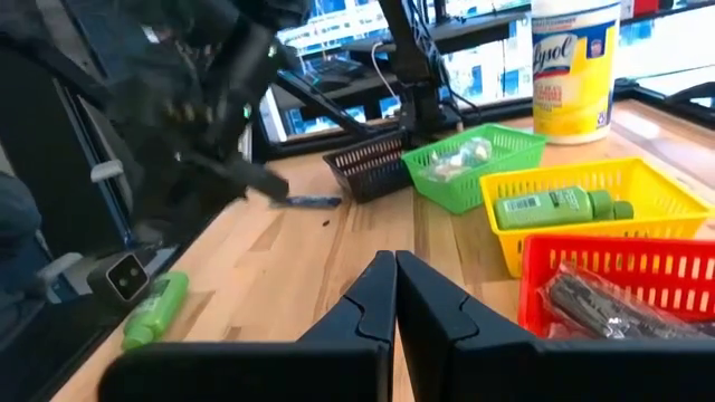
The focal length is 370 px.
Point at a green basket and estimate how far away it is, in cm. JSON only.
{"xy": [465, 195], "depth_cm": 42.1}
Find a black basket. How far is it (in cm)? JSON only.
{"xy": [369, 172], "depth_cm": 50.7}
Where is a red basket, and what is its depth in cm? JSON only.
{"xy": [661, 269], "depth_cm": 24.6}
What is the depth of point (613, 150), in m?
0.505
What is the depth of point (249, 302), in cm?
37.7
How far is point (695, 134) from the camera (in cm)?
49.1
